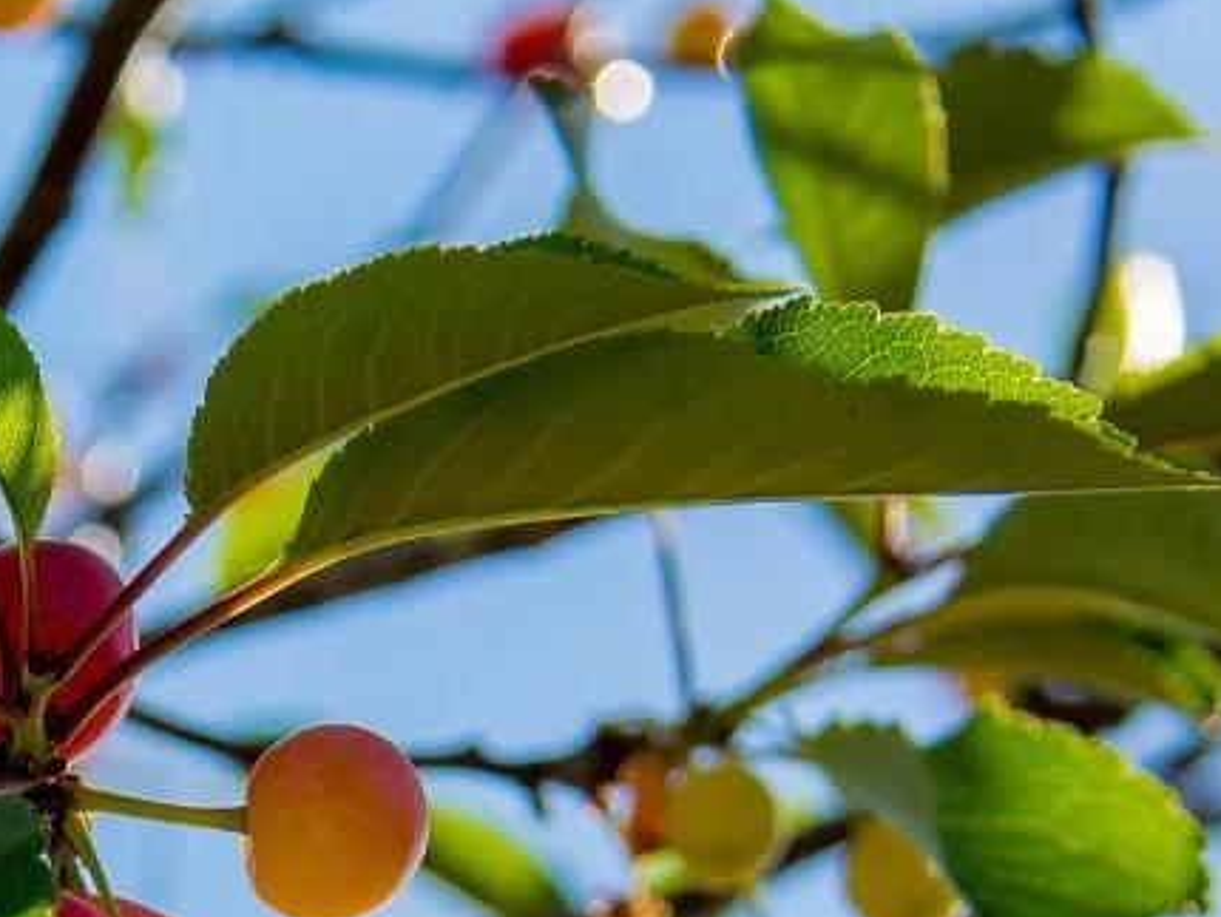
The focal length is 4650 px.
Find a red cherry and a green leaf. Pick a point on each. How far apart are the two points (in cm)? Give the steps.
Red cherry: at (55, 631), depth: about 39.9 cm
Green leaf: at (719, 432), depth: about 36.1 cm
Difference in the image plane: about 5.4 cm
Depth difference = 39.9 - 36.1 = 3.8 cm
Straight-line distance = sqrt(difference in the image plane^2 + depth difference^2) = sqrt(5.4^2 + 3.8^2) = 6.6 cm
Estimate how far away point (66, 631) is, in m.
0.399
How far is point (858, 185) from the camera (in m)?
0.485
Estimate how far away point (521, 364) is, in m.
0.367
